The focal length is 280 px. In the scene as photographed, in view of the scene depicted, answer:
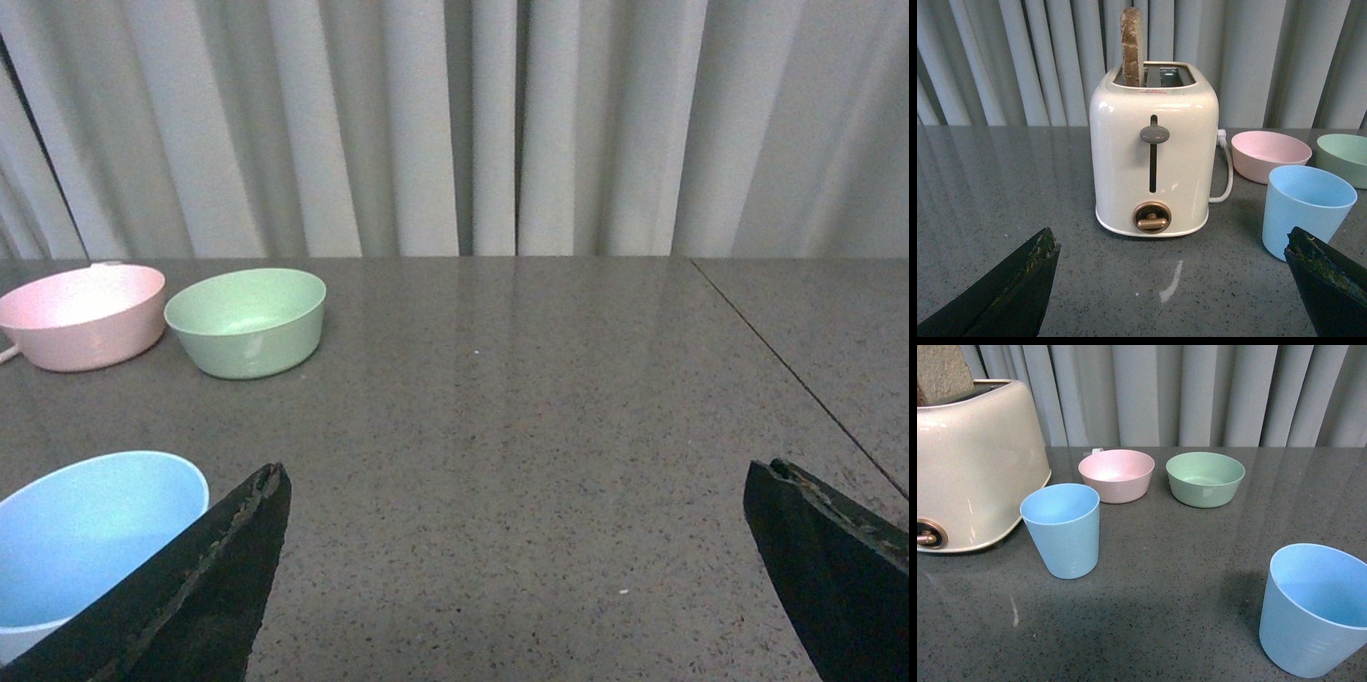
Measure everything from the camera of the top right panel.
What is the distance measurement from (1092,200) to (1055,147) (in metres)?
0.20

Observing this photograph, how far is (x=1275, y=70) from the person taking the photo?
0.58 meters

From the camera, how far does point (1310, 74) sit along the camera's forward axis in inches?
21.81

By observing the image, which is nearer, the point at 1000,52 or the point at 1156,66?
the point at 1156,66

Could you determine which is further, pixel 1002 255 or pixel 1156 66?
pixel 1156 66

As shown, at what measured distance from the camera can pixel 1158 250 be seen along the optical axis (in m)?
0.30

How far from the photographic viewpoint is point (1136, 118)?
0.24 m

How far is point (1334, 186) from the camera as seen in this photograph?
0.28 m

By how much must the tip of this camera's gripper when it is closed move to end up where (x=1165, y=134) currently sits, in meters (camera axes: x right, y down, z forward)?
(0.010, -0.052, 0.122)

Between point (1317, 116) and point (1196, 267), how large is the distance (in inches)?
21.14

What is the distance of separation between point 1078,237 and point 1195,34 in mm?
421

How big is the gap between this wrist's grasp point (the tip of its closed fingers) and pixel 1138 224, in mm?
179

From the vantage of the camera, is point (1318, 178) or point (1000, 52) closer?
point (1318, 178)

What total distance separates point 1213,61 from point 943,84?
0.57 metres

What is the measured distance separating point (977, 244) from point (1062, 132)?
325 millimetres

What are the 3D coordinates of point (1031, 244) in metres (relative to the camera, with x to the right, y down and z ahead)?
(-0.034, 0.022, 0.086)

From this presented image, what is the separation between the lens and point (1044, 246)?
87mm

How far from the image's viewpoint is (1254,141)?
486 mm

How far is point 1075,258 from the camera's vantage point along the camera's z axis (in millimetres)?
291

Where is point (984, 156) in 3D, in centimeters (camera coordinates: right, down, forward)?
(-28.0, -2.8, 49.8)

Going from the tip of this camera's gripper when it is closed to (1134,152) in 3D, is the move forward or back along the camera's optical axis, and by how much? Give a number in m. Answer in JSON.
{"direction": "forward", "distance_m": 0.151}

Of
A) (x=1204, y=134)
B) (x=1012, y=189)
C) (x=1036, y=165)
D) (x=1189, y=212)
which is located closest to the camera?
(x=1204, y=134)

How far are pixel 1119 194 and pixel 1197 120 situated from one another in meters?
0.10

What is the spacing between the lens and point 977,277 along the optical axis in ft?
0.89

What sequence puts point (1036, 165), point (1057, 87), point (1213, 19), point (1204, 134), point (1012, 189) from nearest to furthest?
point (1204, 134) → point (1012, 189) → point (1036, 165) → point (1213, 19) → point (1057, 87)

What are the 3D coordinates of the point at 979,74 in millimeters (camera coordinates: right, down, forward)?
(-334, -201, 571)

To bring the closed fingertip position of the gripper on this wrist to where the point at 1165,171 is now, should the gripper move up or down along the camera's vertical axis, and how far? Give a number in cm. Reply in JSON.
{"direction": "up", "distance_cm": 2.3}
